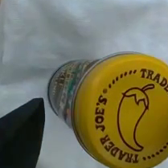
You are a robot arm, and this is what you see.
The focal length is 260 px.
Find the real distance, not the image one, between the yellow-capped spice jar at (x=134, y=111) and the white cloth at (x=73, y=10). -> Just about 4.4 inches.
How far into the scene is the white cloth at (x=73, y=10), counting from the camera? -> The depth is 7.3 inches.
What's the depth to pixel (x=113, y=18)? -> It's about 7.6 inches away.
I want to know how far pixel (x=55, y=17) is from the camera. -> Looks like 7.3 inches.
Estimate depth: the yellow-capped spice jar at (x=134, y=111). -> Roughly 3.8 inches from the viewpoint.
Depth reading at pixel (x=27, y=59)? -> It's 7.6 inches away.
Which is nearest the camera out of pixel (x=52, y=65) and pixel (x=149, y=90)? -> Pixel (x=149, y=90) sits closer.
